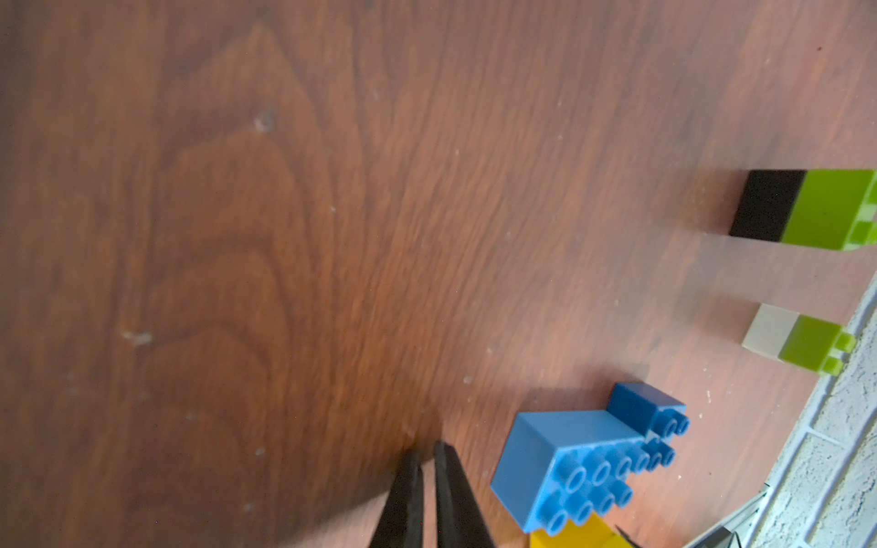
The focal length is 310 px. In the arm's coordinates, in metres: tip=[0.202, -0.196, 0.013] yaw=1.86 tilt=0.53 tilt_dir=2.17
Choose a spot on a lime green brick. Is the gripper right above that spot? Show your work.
Lime green brick: at (797, 345)
Spot straight below the gripper: (430, 444)
Error right in the image: about 0.251 m
Error up in the image: about -0.023 m (as if seen from straight overhead; perspective puts the point's pixel above the landing spot)
Image right, in the arm's axes = (cos(yaw), sin(yaw)) = (cos(1.86), sin(1.86)) = (-0.285, 0.958)
Image up, in the arm's axes = (-sin(yaw), cos(yaw)) = (-0.958, -0.285)
Move = error right * image right + error up * image up = 0.251 * (-0.285, 0.958) + (-0.023) * (-0.958, -0.285) = (-0.050, 0.247) m
Target = tip + move = (0.202, -0.196) + (-0.050, 0.247) = (0.152, 0.051) m
Distance to move = sqrt((-0.050)^2 + 0.247^2) = 0.252 m
Lined up (within 0.02 m)? 0.252 >= 0.02, so no
